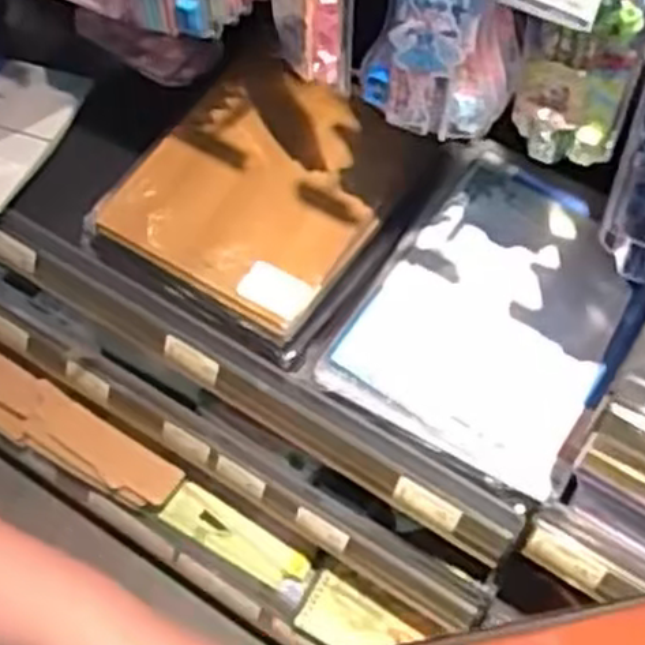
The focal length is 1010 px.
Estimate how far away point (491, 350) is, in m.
0.97
